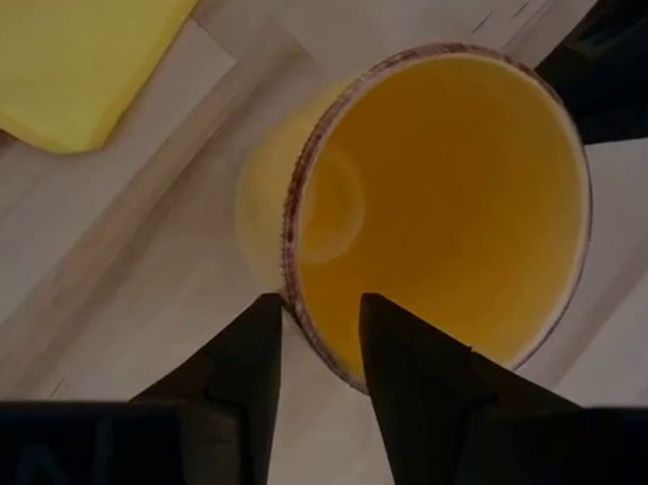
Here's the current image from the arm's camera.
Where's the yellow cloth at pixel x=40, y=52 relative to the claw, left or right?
Confirmed: left.
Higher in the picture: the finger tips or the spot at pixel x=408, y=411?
The finger tips are higher in the picture.
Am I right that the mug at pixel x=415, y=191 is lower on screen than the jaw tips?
No.
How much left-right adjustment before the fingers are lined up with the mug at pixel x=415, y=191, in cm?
Probably 3.5cm right.
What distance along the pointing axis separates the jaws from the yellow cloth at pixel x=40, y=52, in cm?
Around 8.7cm to go.
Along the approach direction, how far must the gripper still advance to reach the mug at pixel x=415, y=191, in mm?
The mug at pixel x=415, y=191: 60mm.
